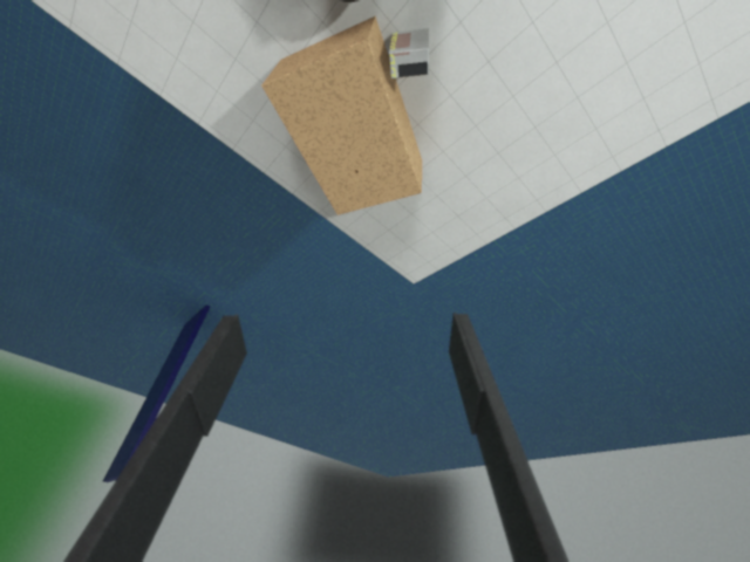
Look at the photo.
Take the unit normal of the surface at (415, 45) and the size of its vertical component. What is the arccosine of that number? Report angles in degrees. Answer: 89 deg
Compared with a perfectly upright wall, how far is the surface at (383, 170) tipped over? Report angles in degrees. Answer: 90 deg
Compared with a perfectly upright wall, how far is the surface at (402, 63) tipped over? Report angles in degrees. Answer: 90 deg
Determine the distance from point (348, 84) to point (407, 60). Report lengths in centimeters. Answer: 6cm
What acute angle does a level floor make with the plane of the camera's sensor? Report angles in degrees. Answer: 50 deg
